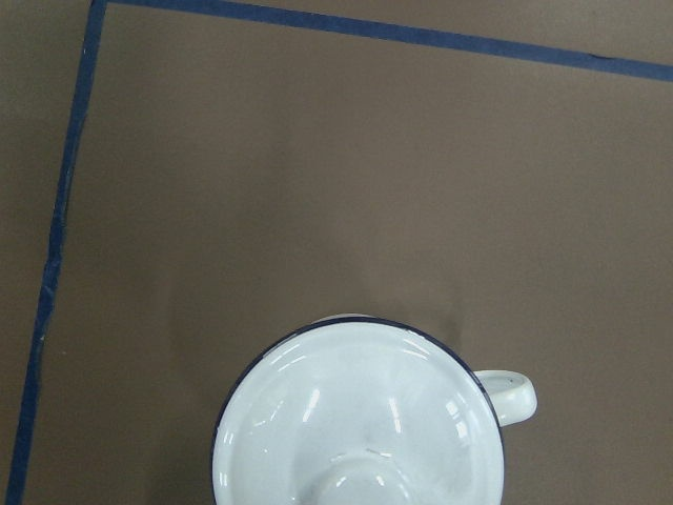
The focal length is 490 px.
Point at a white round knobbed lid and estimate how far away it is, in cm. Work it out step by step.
Position in the image: (380, 433)
Edge pixels: (223, 410), (492, 410)
Size in pixels = 492 - 223 = 269 px
True size ~ 10.2 cm
Depth = focal length * true size / size in pixels = 490 * 10.2 / 269 = 18.6 cm
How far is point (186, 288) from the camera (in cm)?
28.5
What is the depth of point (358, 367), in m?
0.18
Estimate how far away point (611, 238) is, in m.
0.28
